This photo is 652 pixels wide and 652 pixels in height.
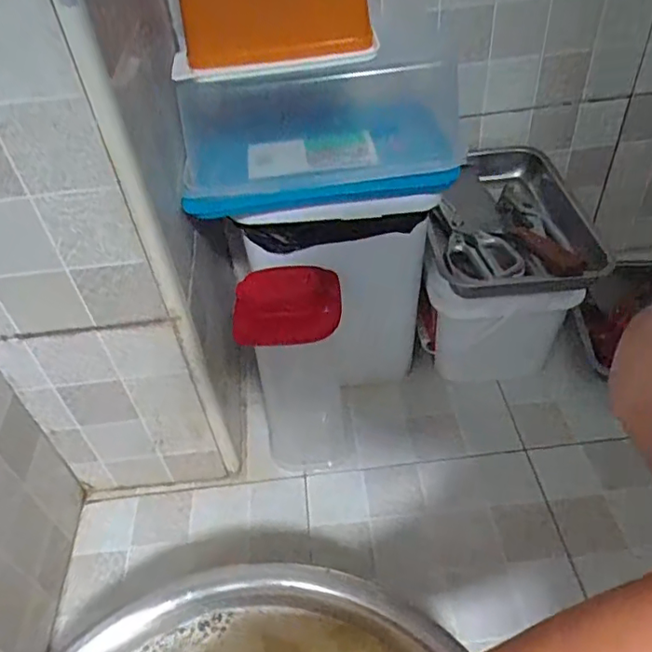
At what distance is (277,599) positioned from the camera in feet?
1.708

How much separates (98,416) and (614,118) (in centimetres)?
85.3

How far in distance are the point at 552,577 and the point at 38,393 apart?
23.57 inches

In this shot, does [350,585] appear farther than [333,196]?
No

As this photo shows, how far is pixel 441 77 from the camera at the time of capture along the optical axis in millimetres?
714

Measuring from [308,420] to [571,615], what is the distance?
468 mm

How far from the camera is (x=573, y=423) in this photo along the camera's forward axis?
0.768m

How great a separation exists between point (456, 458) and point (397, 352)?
163mm

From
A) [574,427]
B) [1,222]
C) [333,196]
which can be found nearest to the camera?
[1,222]

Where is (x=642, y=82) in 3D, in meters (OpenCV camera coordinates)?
(0.451, -0.347, 0.806)

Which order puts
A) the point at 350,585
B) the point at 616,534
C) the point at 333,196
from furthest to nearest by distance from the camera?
the point at 616,534
the point at 333,196
the point at 350,585

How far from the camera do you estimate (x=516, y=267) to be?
26.63 inches

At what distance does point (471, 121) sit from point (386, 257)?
0.917 ft

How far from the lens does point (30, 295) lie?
0.521 m

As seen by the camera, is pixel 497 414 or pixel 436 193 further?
pixel 497 414

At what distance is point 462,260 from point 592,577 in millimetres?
388

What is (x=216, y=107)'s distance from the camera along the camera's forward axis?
57.9 centimetres

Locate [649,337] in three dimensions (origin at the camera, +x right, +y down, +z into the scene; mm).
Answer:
(212, 8, 371)

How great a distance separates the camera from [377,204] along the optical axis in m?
0.602

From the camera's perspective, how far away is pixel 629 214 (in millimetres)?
944

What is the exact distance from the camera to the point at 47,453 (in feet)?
2.190

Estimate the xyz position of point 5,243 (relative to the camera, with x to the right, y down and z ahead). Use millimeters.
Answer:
(-273, -70, 481)
